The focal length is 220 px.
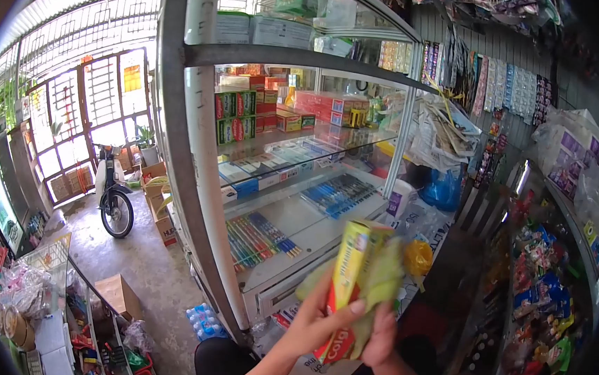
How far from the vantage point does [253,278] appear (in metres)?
0.374

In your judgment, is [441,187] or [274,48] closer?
[274,48]

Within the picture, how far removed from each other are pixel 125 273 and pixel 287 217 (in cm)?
180.9

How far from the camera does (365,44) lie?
2081 millimetres

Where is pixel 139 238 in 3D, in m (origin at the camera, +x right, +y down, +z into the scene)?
(-1.609, 0.504, 1.680)

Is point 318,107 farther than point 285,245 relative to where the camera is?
Yes

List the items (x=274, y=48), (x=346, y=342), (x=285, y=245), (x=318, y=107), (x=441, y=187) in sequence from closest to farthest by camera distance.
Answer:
(x=274, y=48) < (x=346, y=342) < (x=285, y=245) < (x=318, y=107) < (x=441, y=187)

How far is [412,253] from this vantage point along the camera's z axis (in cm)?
59.5

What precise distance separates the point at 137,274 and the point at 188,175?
188.2 centimetres

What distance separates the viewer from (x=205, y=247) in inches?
8.52

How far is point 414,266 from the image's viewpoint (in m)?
0.581

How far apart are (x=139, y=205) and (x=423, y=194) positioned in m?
2.858

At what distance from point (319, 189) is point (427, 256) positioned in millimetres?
424

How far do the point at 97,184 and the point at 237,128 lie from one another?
2.416 m

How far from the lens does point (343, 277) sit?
0.767 ft

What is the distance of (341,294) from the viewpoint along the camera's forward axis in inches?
9.00

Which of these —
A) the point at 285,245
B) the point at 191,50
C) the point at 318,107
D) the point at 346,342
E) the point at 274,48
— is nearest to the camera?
the point at 191,50

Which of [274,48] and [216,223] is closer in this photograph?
[274,48]

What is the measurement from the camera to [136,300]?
1.065m

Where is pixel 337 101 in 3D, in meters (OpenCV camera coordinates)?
(0.108, -0.243, 0.569)

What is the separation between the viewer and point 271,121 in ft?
1.595

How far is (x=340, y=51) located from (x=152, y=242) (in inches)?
85.79

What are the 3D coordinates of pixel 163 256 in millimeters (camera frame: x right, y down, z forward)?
(-1227, 622, 1588)
